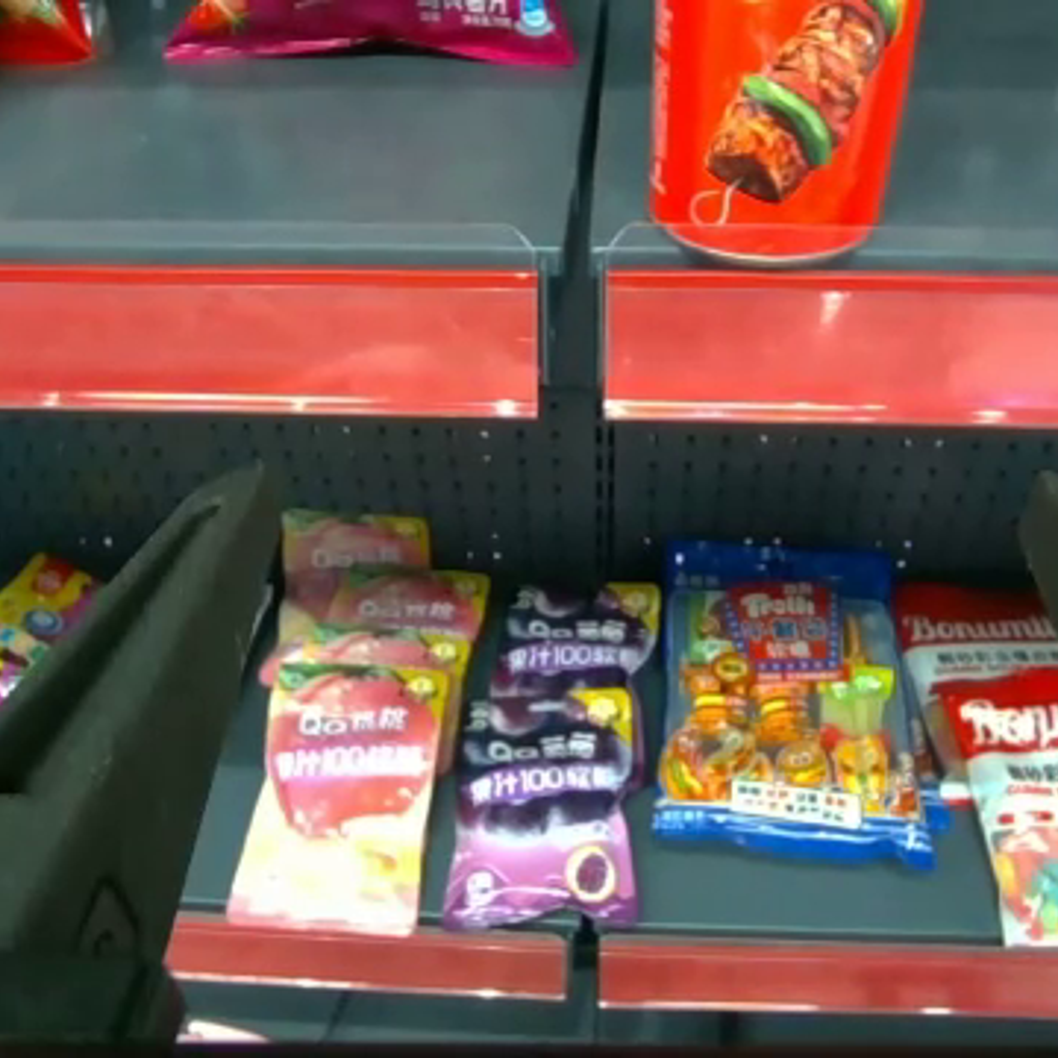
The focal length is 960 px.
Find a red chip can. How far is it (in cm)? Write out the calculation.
Position in the image: (783, 72)
Opposite edges: (652, 126), (893, 134)
Apparent size = √((893 - 652)² + (134 - 126)²) = 241 px
Actual size ≈ 6.1 cm
Distance from the camera = focal length × actual size / apparent size = 960 × 6.1 / 241 = 24.3 cm
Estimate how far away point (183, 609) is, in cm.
10.0
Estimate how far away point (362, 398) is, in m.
0.264
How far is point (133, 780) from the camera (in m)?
0.087
